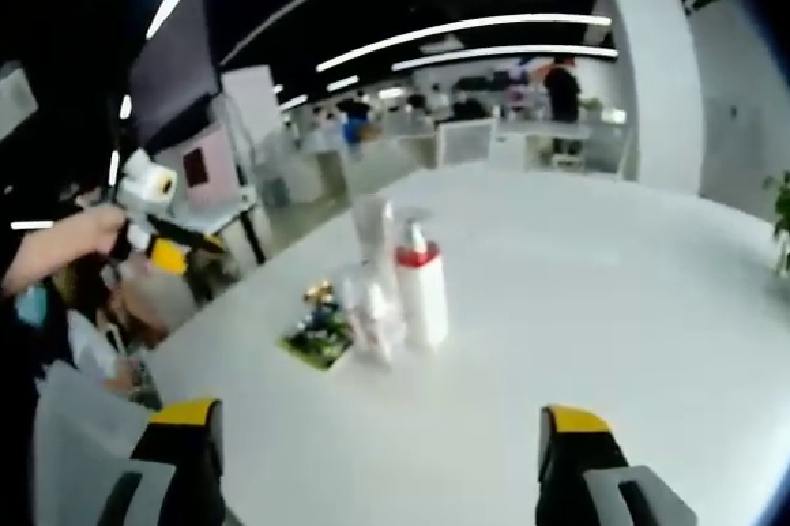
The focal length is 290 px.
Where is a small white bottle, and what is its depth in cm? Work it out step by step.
Location: (418, 256)
Edges: (399, 287), (444, 281)
Size in the image = sqrt((444 - 399)^2 + (287 - 281)^2) = 45 px
Actual size ≈ 4.7 cm
Depth = focal length * actual size / size in the image = 290 * 4.7 / 45 = 30.3 cm
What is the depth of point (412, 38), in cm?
342.2
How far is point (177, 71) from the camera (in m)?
0.46
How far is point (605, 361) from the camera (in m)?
0.24
